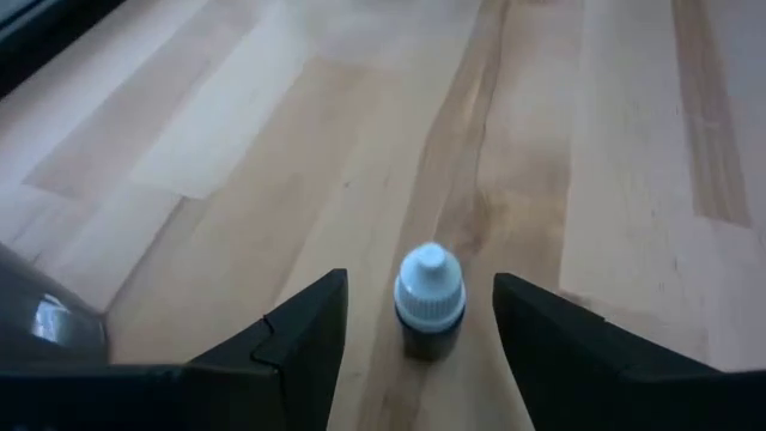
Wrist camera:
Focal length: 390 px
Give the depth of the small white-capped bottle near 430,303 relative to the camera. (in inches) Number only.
3.5
